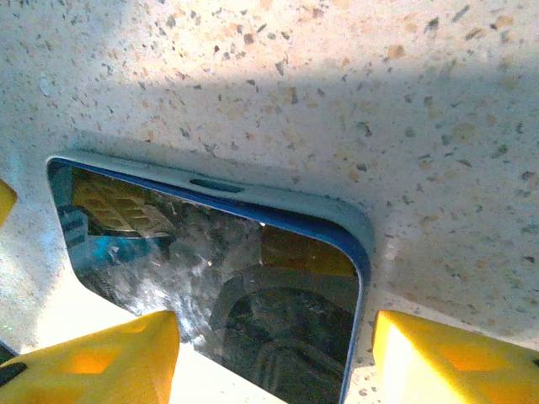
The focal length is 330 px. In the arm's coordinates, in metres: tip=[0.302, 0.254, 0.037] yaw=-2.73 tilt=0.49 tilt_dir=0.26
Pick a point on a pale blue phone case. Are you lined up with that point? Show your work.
Pale blue phone case: pixel (253, 194)
Going straight down, the gripper lands at: (295, 299)
Gap right in the picture: about -0.017 m
Gap up in the picture: about 0.031 m
Picture right, in the arm's axes = (cos(yaw), sin(yaw)) = (cos(-2.73), sin(-2.73)) = (-0.916, -0.400)
Picture up, in the arm's axes = (-sin(yaw), cos(yaw)) = (0.400, -0.916)
Move = gap right * picture right + gap up * picture up = -0.017 * (-0.916, -0.400) + 0.031 * (0.400, -0.916) = (0.028, -0.022) m
Target = tip + move = (0.302, 0.254) + (0.028, -0.022) = (0.330, 0.232) m
Distance to move = sqrt(0.028^2 + (-0.022)^2) = 0.036 m
Lined up (within 0.02 m)? 0.036 >= 0.02, so no
